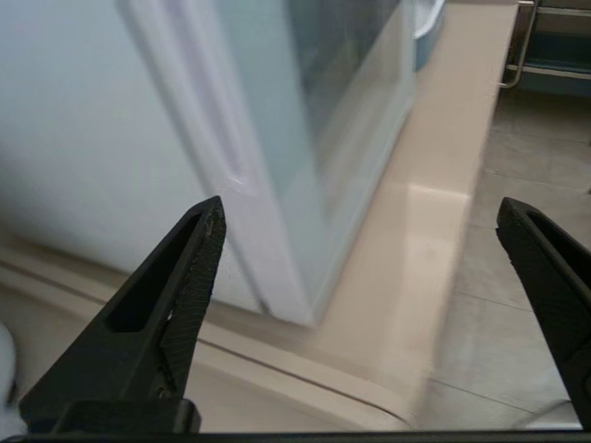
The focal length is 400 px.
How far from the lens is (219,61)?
0.599 feet

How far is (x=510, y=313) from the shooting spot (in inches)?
49.76

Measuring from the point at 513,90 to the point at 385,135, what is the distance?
2006mm

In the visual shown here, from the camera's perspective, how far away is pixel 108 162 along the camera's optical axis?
0.899 ft

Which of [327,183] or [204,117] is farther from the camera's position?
[327,183]

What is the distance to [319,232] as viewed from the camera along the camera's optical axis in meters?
0.321

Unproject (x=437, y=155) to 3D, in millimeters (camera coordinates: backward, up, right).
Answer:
(-505, 85, 185)

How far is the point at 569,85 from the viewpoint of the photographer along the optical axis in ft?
5.735

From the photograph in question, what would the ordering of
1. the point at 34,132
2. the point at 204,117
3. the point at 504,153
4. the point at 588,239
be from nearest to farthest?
1. the point at 204,117
2. the point at 34,132
3. the point at 588,239
4. the point at 504,153

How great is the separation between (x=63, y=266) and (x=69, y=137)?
24.1 centimetres

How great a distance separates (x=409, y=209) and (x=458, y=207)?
2.19 inches

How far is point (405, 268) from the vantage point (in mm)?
395

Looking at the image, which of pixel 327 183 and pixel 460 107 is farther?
pixel 460 107

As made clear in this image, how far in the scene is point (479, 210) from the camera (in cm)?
154.6

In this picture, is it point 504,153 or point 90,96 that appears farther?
point 504,153

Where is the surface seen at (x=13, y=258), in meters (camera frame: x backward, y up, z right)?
(-0.473, -0.041, -0.315)

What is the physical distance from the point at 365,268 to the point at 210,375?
0.176 m

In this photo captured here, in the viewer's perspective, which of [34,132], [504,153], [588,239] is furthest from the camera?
[504,153]

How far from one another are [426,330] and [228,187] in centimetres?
22.3

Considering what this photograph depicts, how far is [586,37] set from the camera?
5.728ft

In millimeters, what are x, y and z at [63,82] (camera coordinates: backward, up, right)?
(-230, 77, -126)

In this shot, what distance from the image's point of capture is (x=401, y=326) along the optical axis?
1.160 ft

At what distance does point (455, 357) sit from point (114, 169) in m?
1.193
